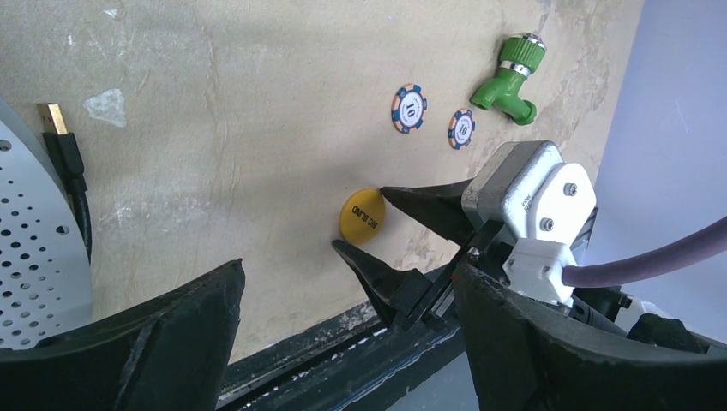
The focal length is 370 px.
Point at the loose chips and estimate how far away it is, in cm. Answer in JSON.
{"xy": [408, 109], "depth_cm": 30.3}
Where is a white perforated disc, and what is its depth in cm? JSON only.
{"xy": [34, 257], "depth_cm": 11.7}
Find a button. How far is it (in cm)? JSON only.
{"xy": [362, 217], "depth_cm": 30.4}
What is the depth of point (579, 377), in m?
0.063
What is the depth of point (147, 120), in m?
0.184
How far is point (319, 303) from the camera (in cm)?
30.4
